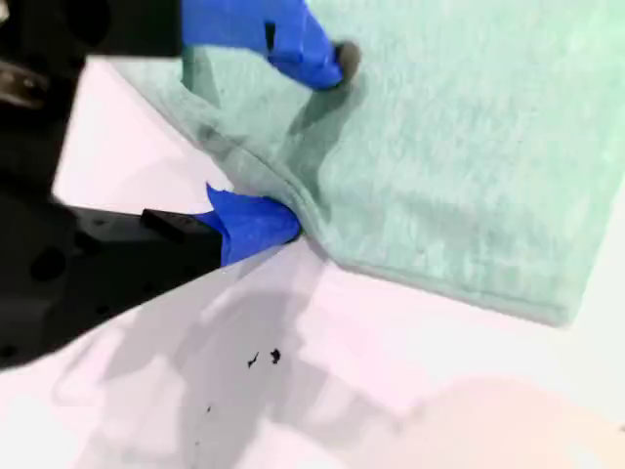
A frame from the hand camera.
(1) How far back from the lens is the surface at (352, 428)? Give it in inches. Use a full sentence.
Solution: From the look of it, the surface at (352, 428) is 4.3 in from the camera.
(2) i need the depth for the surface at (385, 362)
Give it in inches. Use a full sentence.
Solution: The range from the camera to the surface at (385, 362) is 4.4 in.
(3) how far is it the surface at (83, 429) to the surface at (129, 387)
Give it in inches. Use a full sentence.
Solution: The real-world distance between the surface at (83, 429) and the surface at (129, 387) is approximately 0.9 in.
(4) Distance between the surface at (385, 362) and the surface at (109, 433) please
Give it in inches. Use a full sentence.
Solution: From the surface at (385, 362) to the surface at (109, 433) it is 3.8 in.
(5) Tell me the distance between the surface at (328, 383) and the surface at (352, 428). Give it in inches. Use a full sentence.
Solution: The distance separating the surface at (328, 383) and the surface at (352, 428) is roughly 0.5 in.
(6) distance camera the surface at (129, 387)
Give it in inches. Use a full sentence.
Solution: From where the picture was taken, the surface at (129, 387) is about 5.6 in away.
